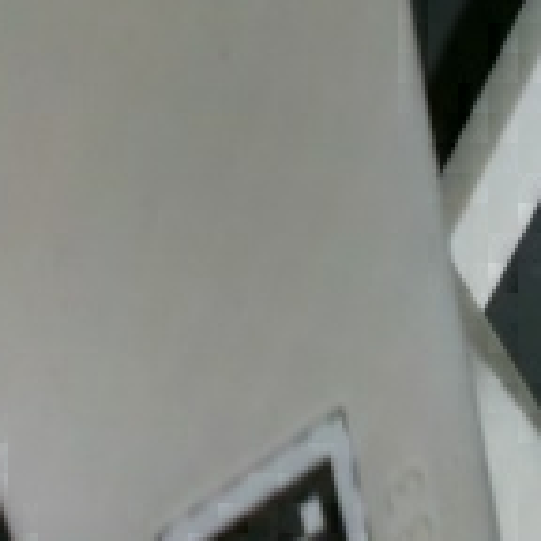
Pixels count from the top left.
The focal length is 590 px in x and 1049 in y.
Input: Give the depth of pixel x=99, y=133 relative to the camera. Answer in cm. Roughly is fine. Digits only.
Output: 7
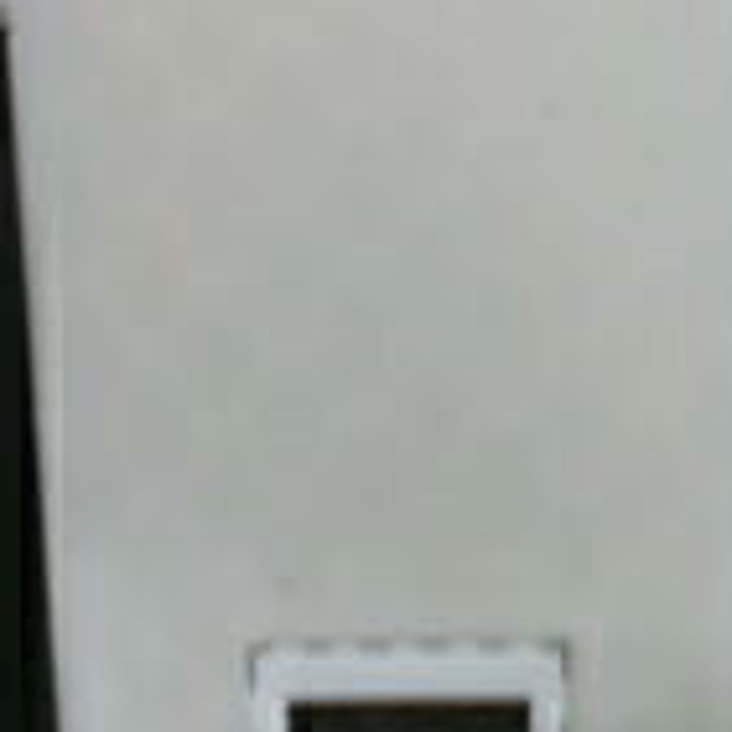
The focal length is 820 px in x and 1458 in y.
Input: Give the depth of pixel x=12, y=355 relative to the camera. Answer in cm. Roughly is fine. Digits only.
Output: 23
